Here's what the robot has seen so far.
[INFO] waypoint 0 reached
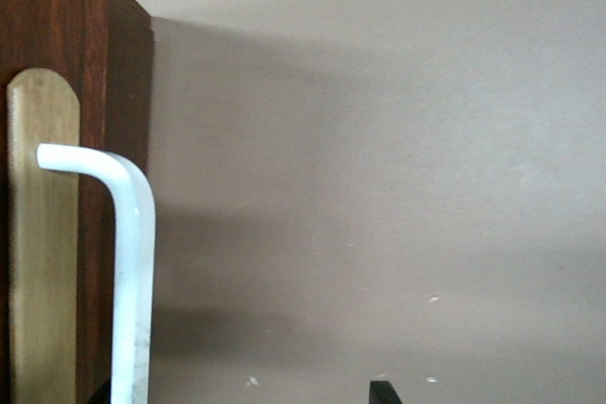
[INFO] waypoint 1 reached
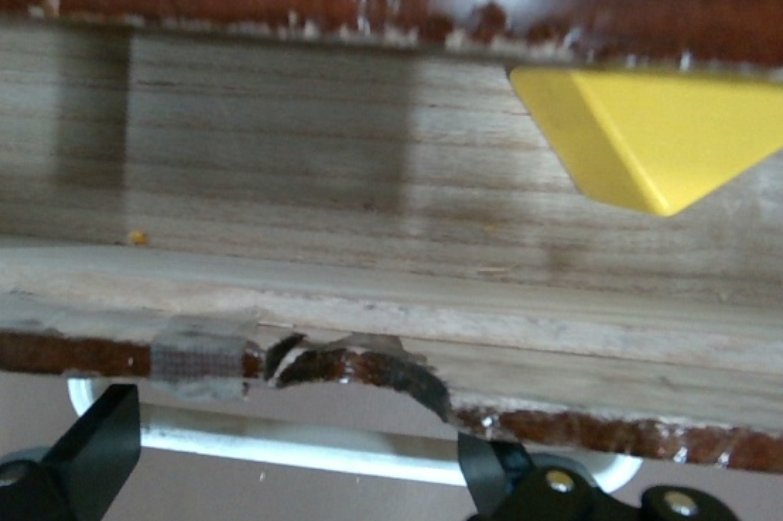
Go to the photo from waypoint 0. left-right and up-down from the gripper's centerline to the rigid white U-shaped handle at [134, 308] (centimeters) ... 3.3 left; 4.7 up
